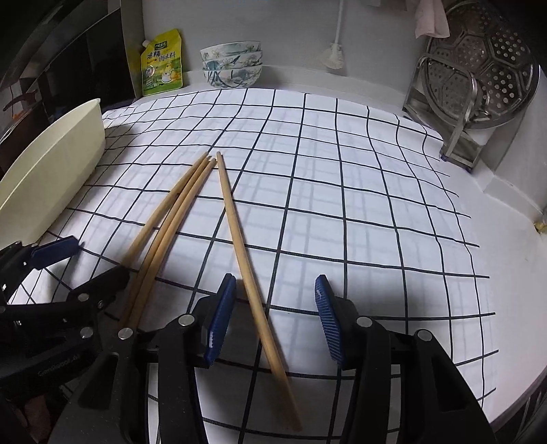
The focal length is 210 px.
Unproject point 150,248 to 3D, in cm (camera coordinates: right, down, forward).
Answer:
(-9.3, 1.1, 13.8)

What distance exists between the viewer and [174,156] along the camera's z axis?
20.5 centimetres

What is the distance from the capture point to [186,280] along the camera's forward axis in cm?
12.7

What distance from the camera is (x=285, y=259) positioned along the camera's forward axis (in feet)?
0.459

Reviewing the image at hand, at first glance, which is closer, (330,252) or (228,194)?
(330,252)

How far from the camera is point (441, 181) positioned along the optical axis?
0.204 metres

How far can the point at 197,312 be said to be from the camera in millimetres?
84

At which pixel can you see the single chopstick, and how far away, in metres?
(246,260), 0.137 metres

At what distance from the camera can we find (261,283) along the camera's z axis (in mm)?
129

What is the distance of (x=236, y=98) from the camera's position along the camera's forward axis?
280 mm

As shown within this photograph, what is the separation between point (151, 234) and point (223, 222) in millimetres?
60

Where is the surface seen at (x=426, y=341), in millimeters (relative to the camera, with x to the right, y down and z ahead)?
(58, 42, 57)

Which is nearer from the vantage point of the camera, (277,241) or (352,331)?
(352,331)

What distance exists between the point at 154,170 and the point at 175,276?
13.2 centimetres

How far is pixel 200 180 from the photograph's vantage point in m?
0.177

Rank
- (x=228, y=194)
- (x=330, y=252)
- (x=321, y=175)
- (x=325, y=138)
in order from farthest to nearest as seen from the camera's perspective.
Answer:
(x=325, y=138) > (x=321, y=175) > (x=228, y=194) > (x=330, y=252)

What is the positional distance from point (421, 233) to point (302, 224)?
0.111 metres

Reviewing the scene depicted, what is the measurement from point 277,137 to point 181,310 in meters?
0.207
